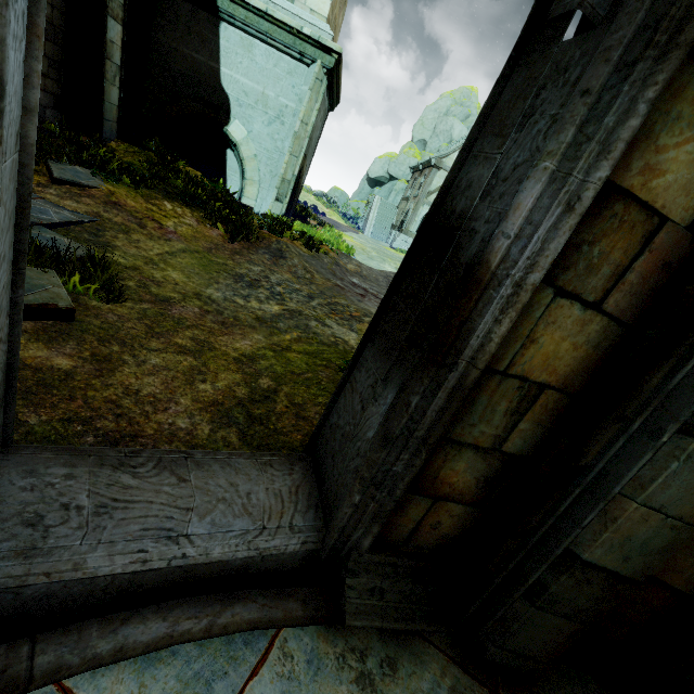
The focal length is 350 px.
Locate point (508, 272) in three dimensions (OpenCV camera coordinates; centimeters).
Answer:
(63, -29, 135)

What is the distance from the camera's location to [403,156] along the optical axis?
133 ft

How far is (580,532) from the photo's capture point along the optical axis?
5.29 ft

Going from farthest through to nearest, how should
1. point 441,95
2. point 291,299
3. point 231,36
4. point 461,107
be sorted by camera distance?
point 441,95 → point 461,107 → point 231,36 → point 291,299

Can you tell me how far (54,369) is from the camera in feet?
9.02

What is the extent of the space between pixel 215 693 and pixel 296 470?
1084 millimetres

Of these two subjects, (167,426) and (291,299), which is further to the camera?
(291,299)

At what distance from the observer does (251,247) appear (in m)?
7.80

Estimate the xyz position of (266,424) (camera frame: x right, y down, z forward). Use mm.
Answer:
(-769, 738, 3303)

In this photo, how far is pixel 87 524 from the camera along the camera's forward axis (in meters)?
1.50

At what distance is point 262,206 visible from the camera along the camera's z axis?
10.8m

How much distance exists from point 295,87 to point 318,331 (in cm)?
837

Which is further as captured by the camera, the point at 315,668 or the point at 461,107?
the point at 461,107

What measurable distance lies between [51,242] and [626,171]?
5582 mm

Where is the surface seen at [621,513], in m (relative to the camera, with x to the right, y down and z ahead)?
(1.18, 0.72, 1.49)

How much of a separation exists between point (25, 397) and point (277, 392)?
78.9 inches

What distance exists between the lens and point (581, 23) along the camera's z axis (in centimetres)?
149

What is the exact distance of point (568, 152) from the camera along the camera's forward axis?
3.99 ft

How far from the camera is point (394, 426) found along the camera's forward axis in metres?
1.60

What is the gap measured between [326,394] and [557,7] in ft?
11.1

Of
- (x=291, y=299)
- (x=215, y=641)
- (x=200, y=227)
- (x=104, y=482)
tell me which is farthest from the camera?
(x=200, y=227)

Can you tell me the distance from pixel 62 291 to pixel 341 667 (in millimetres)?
3601

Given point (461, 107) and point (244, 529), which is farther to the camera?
point (461, 107)
